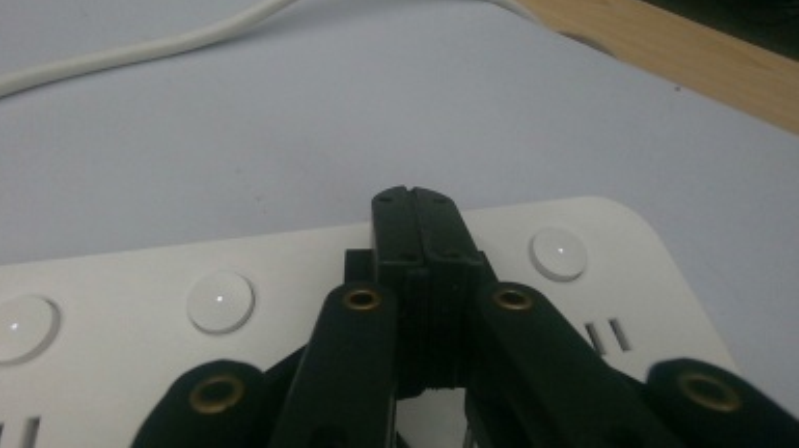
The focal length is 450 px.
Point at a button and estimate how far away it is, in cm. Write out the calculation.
Position in the image: (21, 326)
Opposite edges: (18, 297), (18, 361)
Span in the image = 361 - 297 = 64 px
Real span ~ 1.4 cm
Distance = focal length * real span / span in the image = 450 * 1.4 / 64 = 9.8 cm
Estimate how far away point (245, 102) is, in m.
0.178
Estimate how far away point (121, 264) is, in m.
0.106
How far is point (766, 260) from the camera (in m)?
0.156
